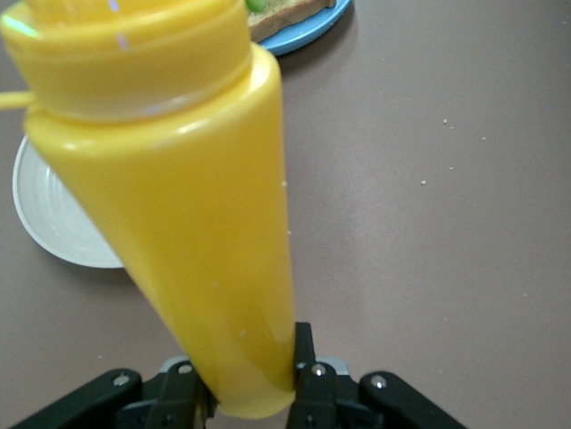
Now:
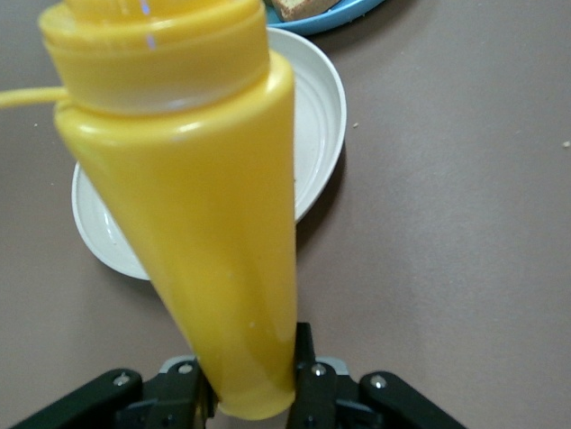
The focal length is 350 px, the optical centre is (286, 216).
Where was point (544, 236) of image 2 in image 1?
[405, 249]
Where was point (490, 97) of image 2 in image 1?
[384, 137]
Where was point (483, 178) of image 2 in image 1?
[369, 200]
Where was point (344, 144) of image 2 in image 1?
hidden
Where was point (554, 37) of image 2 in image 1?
[434, 97]
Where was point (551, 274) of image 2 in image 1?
[405, 277]
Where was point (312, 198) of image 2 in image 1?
hidden
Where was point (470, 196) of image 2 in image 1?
[358, 213]
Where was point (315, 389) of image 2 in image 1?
on the gripper
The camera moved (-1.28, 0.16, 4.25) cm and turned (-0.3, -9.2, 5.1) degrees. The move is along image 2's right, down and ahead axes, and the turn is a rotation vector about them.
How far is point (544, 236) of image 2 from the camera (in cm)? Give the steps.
Match in image 1: (405, 249)
Lens distortion: small
With the camera's turn undone = (405, 249) rotated by (0.3, 9.2, -5.1) degrees = (474, 235)
Disparity in x = 474 - 544 = -70 px
Pixels from centre = 474 - 286 = 188 px
Depth = (focal length * move right - pixels from centre * move ahead) / disparity = (350 * (-1.28) - 188 * 4.25) / (-70) = (-448 - 799) / (-70) = -1247 / (-70) = 17.8 cm
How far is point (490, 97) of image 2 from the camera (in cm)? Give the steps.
Match in image 1: (384, 137)
Lens distortion: small
With the camera's turn undone = (384, 137) rotated by (0.3, 9.2, -5.1) degrees = (440, 119)
Disparity in x = 440 - 490 = -50 px
Pixels from centre = 440 - 286 = 154 px
Depth = (focal length * move right - pixels from centre * move ahead) / disparity = (350 * (-1.28) - 154 * 4.25) / (-50) = (-448 - 654.5) / (-50) = -1102.5 / (-50) = 22.1 cm
